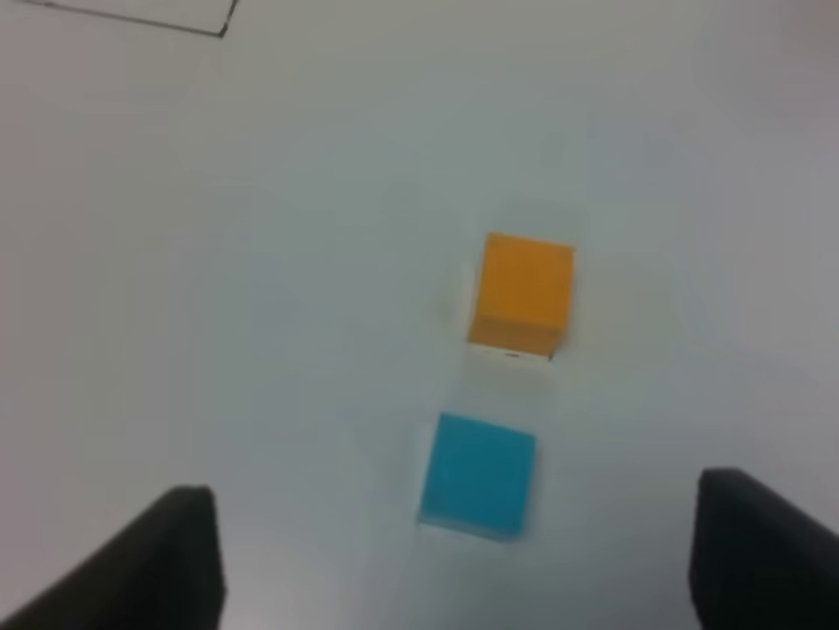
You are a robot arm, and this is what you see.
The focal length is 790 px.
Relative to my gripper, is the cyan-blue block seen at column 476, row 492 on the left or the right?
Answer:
right
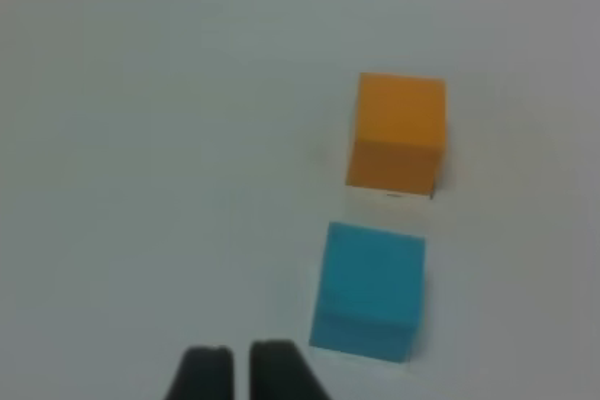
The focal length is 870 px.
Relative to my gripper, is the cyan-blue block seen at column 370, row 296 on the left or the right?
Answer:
right
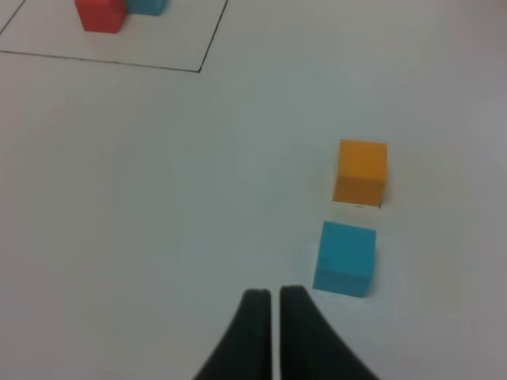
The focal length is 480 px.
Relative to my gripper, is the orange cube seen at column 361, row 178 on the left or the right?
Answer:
right
